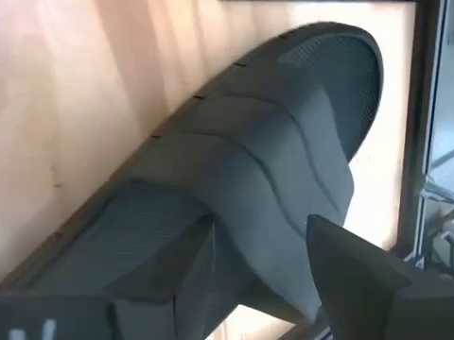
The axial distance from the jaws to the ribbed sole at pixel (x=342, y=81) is 10.8 cm.
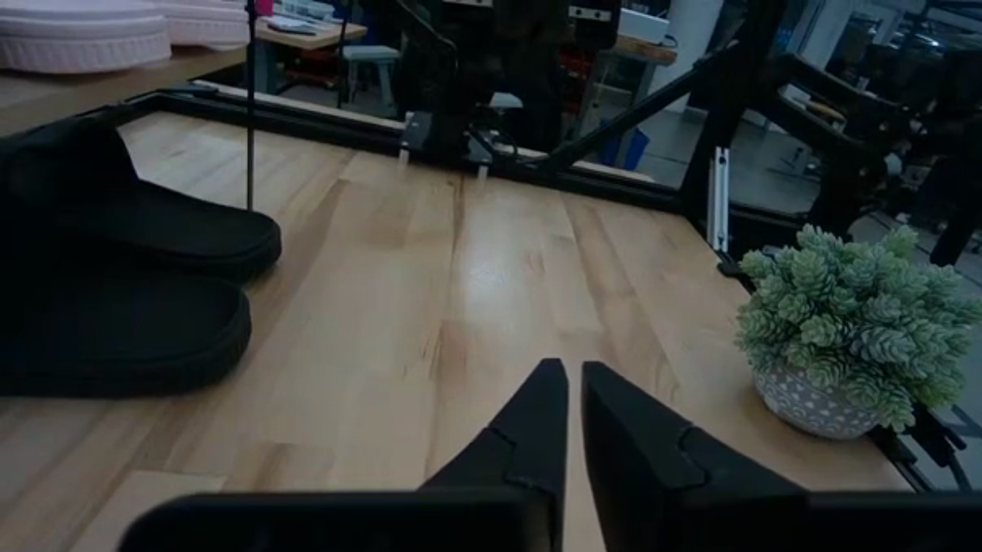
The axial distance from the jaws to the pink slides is 15.5 cm.
